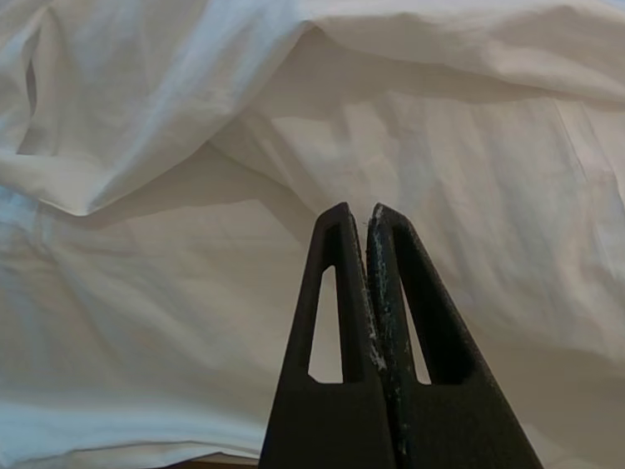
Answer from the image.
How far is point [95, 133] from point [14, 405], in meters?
The straight-line distance between point [95, 133] and point [14, 405] is 0.290 meters.
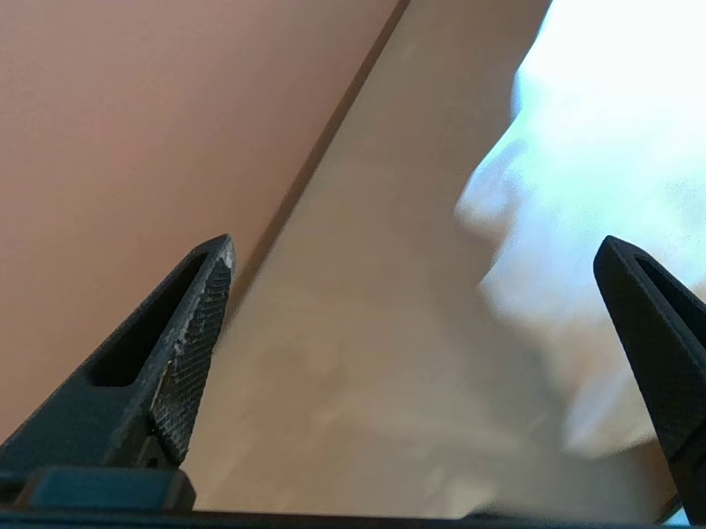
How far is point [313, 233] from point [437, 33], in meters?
The straight-line distance between point [313, 233] and point [437, 33] is 0.864 meters.
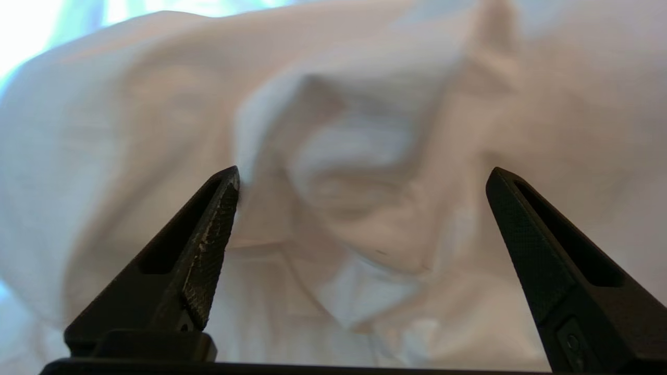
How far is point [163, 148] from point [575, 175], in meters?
The straight-line distance between point [163, 148] and point [575, 175] is 0.178 meters.
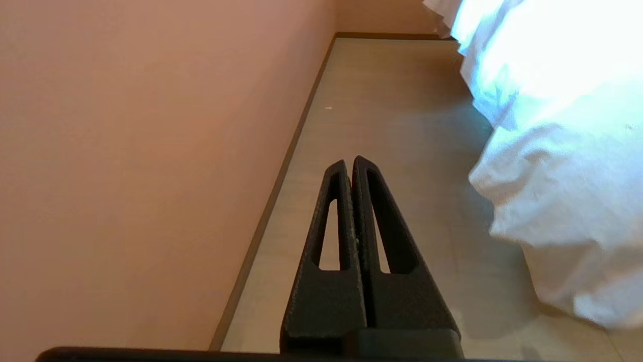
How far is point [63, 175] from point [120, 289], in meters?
The straight-line distance between point [63, 175] and point [120, 289] is 0.172 meters.
